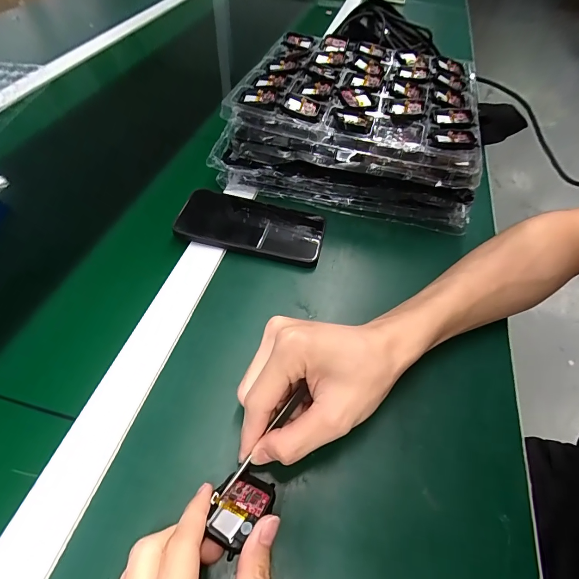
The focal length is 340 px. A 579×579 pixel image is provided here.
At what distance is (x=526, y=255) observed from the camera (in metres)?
0.31

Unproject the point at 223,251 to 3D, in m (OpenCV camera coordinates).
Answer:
(-0.072, -0.042, 0.375)

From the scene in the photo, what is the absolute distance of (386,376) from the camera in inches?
9.48

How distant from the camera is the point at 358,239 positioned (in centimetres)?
41.1

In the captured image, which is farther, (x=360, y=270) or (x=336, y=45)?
(x=336, y=45)

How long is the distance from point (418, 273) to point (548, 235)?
0.12 m

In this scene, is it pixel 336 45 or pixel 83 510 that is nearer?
pixel 83 510

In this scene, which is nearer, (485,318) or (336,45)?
(485,318)

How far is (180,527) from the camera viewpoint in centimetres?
19.7

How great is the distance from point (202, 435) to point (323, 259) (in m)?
0.21

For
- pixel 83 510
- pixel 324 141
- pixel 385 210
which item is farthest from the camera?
pixel 385 210

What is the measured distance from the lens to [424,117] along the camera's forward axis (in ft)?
1.27

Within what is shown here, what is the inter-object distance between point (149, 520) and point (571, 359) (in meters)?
1.36

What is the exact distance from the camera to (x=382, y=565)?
8.79 inches

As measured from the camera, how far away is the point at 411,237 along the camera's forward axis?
0.41m

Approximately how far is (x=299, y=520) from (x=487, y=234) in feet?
1.23

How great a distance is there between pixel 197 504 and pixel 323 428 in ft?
0.30

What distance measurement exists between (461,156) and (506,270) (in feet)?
0.42

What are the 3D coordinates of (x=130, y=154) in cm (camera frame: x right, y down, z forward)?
(-30.1, -25.5, 65.2)

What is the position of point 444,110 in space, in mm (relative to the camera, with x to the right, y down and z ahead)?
(179, -207, 399)

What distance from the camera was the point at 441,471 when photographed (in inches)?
10.08

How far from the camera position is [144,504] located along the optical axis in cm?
23.4

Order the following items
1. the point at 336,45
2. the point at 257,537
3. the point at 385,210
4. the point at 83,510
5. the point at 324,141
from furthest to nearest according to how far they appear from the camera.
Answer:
the point at 336,45
the point at 385,210
the point at 324,141
the point at 83,510
the point at 257,537
